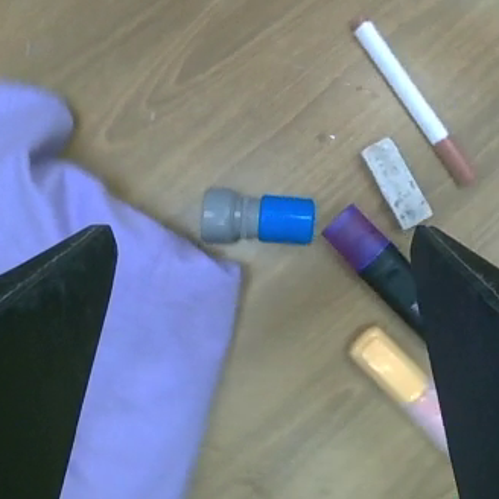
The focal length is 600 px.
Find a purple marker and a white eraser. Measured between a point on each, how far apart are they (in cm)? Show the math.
Purple marker: at (379, 263), depth ≈ 34.5 cm
White eraser: at (402, 195), depth ≈ 35.4 cm
Offset across the image ≈ 4.2 cm
Depth offset = 35.4 − 34.5 = 0.9 cm
Distance = √(offset across the image² + depth offset²) = √(4.2² + 0.9²) = 4.3 cm
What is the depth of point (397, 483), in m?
0.343
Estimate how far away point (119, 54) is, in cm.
38.3
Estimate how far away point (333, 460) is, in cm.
34.6
